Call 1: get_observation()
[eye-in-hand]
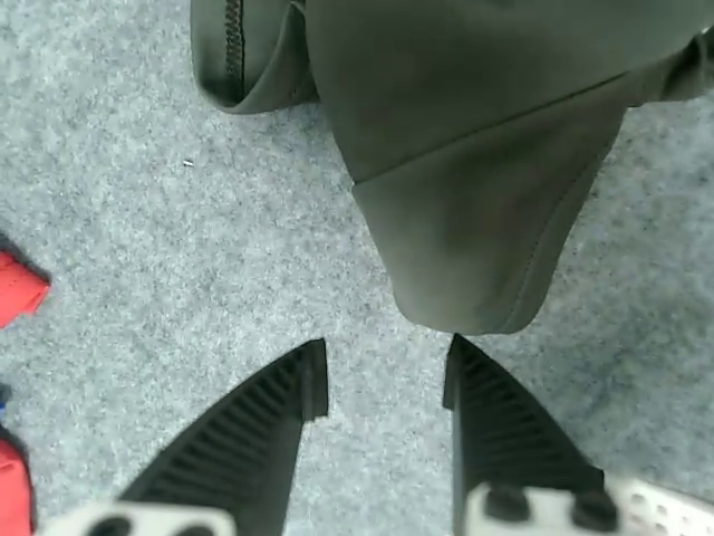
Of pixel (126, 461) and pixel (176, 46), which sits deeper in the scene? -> Of the two, pixel (126, 461) and pixel (176, 46), the farther is pixel (126, 461).
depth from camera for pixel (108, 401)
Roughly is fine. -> From the lens, pixel (108, 401) is about 226 millimeters away.
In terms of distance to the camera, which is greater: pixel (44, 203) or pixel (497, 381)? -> Looking at pixel (44, 203) and pixel (497, 381), the one further back is pixel (44, 203).
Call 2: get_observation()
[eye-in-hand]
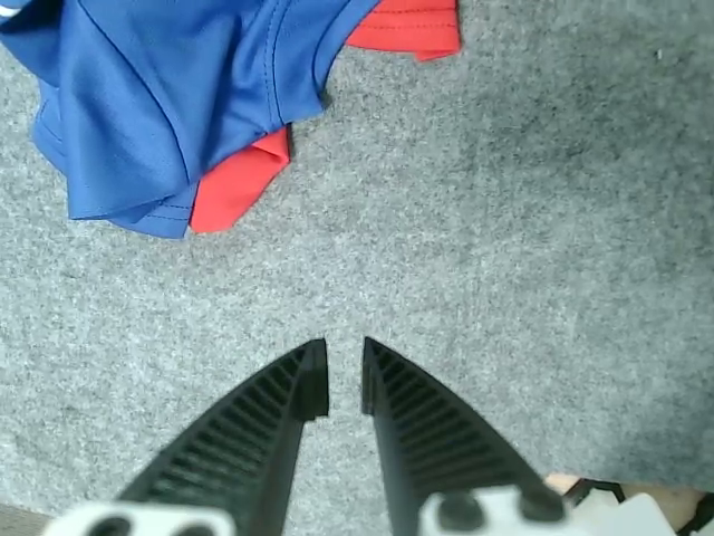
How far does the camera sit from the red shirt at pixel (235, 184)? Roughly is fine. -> The depth of the red shirt at pixel (235, 184) is 241 millimeters.
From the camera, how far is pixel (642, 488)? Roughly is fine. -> Seen from the camera, pixel (642, 488) lies at a depth of 239 millimeters.
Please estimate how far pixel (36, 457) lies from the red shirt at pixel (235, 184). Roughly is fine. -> Pixel (36, 457) and the red shirt at pixel (235, 184) sit about 221 millimeters from each other.
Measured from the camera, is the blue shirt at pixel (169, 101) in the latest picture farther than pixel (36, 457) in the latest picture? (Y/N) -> N
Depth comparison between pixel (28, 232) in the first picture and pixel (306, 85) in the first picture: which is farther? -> For pixel (28, 232) in the first picture versus pixel (306, 85) in the first picture, the deeper object is pixel (28, 232) in the first picture.
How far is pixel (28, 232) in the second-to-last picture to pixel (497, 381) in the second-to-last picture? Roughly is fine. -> Measured in 3D, the distance from pixel (28, 232) in the second-to-last picture to pixel (497, 381) in the second-to-last picture is 195 millimeters.
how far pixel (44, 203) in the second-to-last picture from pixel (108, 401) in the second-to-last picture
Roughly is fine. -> Pixel (44, 203) in the second-to-last picture and pixel (108, 401) in the second-to-last picture are 89 millimeters apart.
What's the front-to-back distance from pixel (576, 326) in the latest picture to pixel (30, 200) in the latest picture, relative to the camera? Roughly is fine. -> The difference in camera distance, pixel (30, 200) in the latest picture minus pixel (576, 326) in the latest picture, is 45 millimeters.
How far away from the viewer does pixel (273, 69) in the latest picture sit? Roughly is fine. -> Seen from the camera, pixel (273, 69) in the latest picture lies at a depth of 221 millimeters.
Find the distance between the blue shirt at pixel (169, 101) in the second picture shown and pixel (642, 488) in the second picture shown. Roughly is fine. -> The blue shirt at pixel (169, 101) in the second picture shown and pixel (642, 488) in the second picture shown are 274 millimeters apart.
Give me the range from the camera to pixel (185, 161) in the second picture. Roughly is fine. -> In camera coordinates, pixel (185, 161) in the second picture has a depth of 215 millimeters.
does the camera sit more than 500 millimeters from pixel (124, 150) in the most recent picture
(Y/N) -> N
